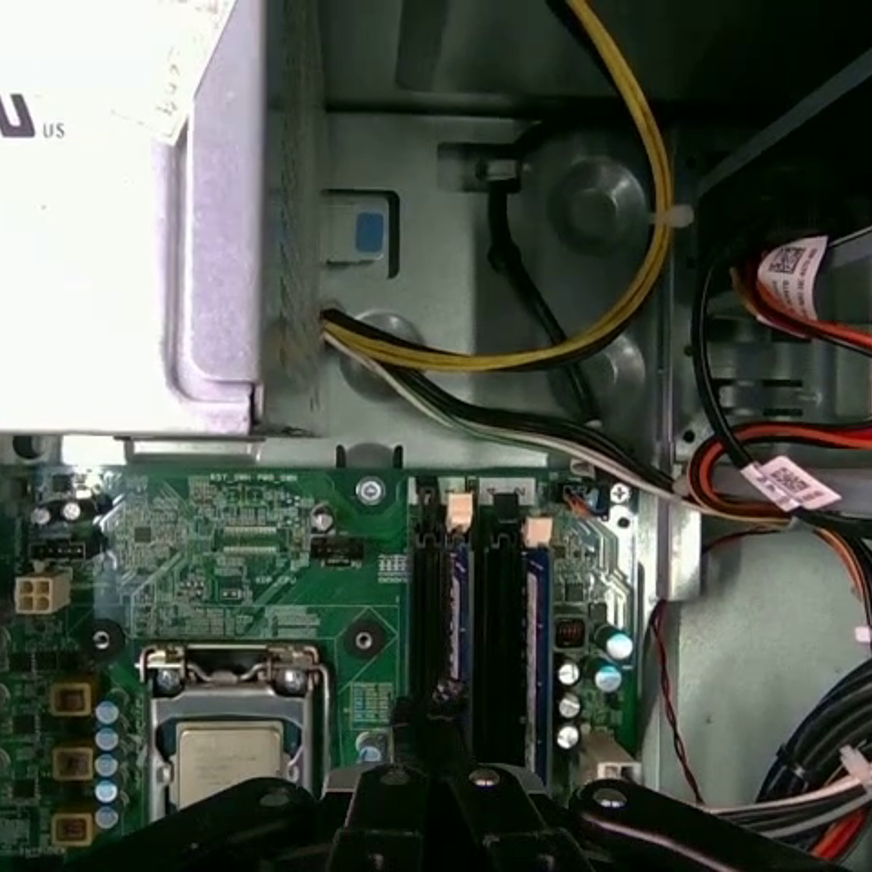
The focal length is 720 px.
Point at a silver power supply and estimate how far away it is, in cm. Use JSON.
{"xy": [2, 200], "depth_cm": 6.5}
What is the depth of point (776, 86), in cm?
19.0
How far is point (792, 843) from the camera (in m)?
0.163
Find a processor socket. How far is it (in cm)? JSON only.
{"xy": [229, 754], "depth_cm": 20.2}
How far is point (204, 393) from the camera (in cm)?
6.7
